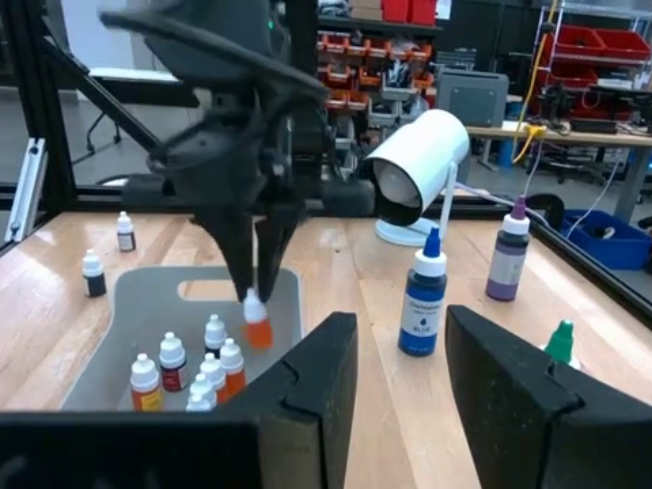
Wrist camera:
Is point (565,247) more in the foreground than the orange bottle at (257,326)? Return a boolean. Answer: false
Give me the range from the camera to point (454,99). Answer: 198.1 cm
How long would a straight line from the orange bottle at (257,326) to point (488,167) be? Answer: 343.6 cm
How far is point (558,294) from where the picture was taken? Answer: 48.0 cm
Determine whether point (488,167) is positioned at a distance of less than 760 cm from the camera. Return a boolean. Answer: true
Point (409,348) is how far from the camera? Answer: 37.6 cm
